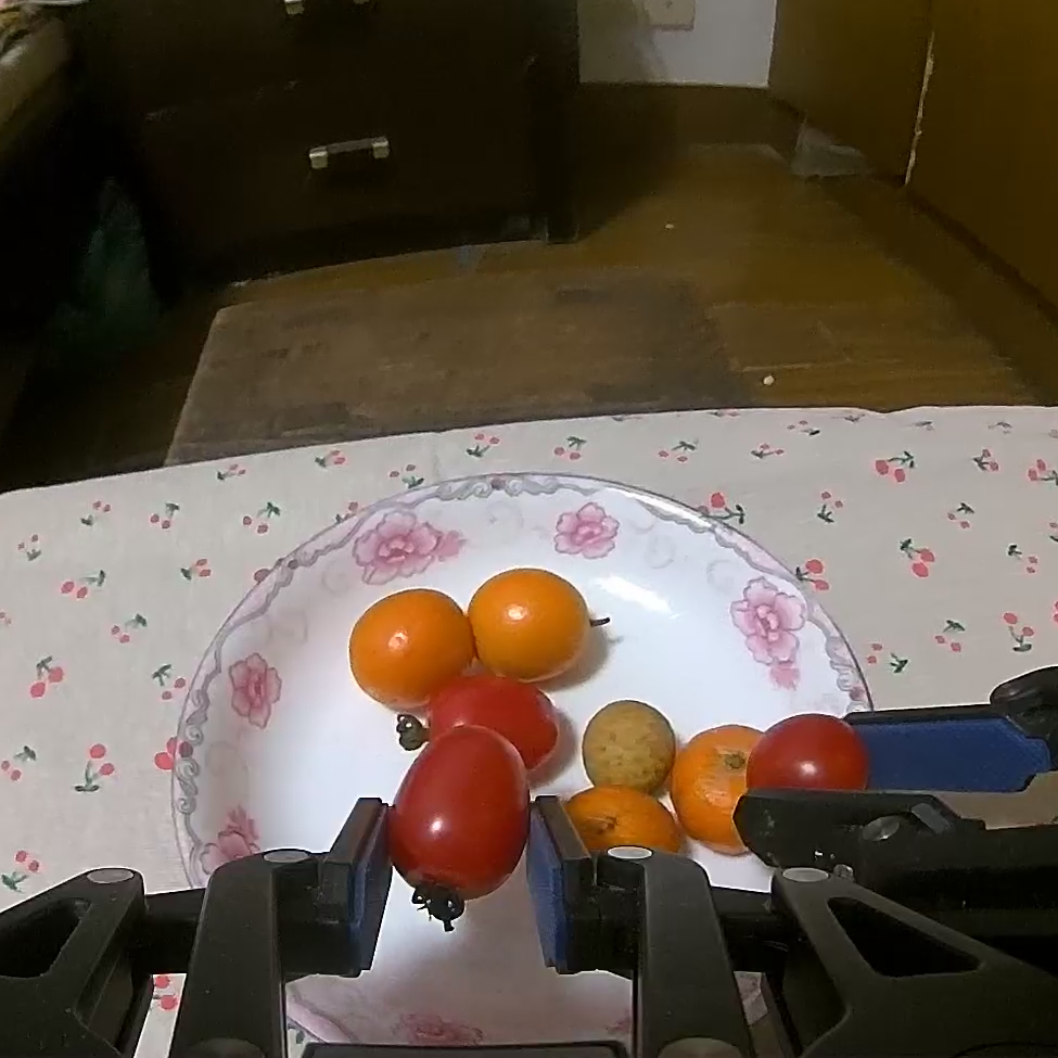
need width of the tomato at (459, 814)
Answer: ~1.3 in
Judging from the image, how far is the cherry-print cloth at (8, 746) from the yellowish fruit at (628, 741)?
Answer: ~8.0 in
